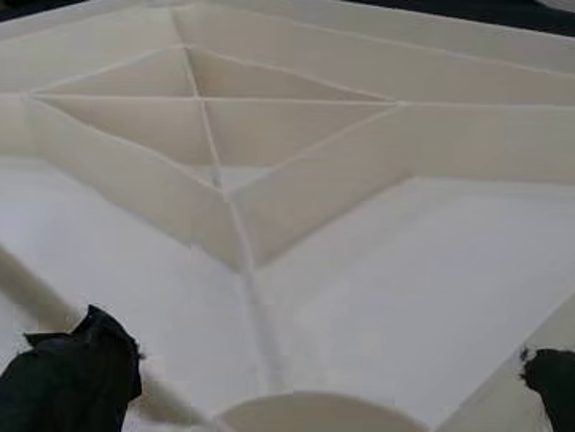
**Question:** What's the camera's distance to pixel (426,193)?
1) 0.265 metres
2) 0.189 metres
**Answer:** 1) 0.265 metres

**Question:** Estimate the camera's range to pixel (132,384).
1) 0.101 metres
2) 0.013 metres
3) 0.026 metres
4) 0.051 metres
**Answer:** 1) 0.101 metres

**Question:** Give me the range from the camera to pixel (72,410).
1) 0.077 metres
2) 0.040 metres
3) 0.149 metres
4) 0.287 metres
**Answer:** 1) 0.077 metres

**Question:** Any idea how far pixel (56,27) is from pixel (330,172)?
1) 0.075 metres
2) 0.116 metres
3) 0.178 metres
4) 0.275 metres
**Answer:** 4) 0.275 metres

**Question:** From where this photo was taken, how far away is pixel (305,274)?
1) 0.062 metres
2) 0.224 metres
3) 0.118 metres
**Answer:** 2) 0.224 metres

